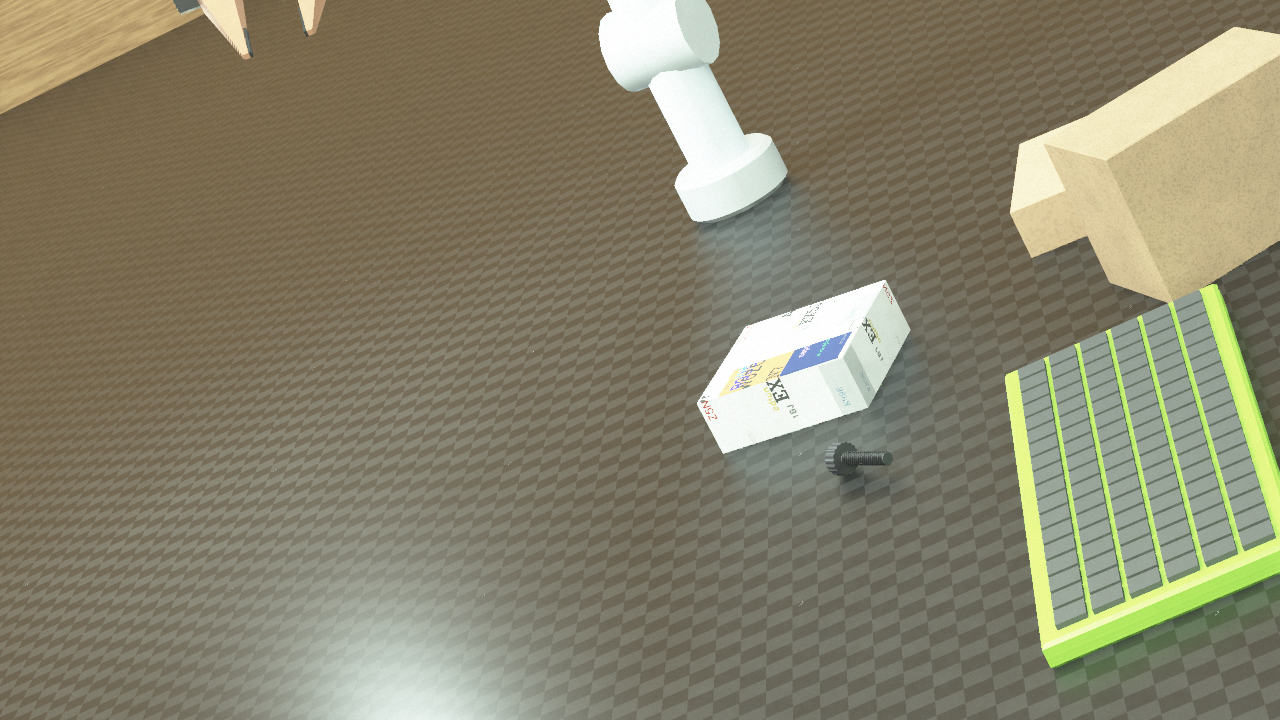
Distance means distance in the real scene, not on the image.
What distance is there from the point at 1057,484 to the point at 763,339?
393 mm

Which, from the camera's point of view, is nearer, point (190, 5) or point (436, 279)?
point (190, 5)

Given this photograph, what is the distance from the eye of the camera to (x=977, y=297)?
211.1 centimetres

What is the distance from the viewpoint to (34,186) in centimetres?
397.3

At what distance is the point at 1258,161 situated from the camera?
76.42 inches

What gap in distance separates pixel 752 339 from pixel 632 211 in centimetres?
55.4

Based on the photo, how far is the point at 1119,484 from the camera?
5.623 ft

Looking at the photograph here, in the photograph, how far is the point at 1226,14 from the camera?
7.830ft

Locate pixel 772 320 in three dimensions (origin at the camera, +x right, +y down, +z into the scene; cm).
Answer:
(8.3, -2.5, 213.5)

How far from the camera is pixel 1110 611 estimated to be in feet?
5.240

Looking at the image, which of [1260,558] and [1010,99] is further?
[1010,99]

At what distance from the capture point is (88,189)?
380.0cm

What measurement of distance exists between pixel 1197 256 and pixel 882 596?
31.3 centimetres

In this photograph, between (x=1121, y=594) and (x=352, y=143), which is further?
(x=352, y=143)

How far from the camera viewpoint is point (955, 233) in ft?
7.352

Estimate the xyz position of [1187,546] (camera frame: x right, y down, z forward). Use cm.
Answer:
(26.0, 8.8, 161.3)

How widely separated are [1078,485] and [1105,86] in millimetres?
690

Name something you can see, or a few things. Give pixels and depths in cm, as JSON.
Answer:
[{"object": "keyboard", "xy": [1142, 476], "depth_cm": 171.7}]
